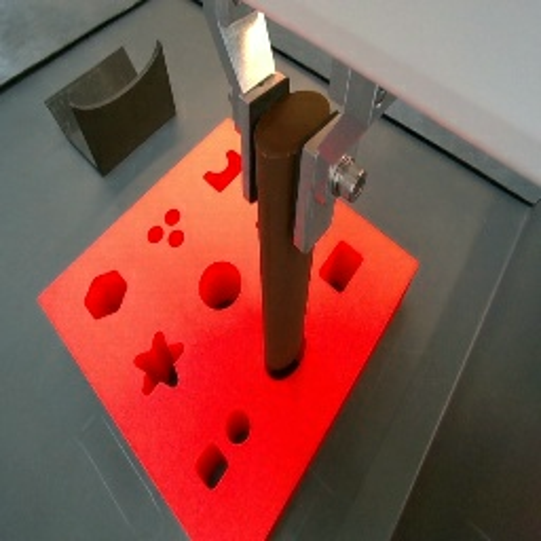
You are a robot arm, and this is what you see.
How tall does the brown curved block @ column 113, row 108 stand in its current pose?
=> 67 millimetres.
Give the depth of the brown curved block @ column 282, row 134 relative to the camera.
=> 118 millimetres.
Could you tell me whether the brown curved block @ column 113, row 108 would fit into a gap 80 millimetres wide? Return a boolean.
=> False
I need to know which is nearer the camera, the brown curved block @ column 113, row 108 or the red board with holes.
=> The red board with holes.
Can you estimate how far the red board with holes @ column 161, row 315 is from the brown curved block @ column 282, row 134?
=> 180 millimetres.
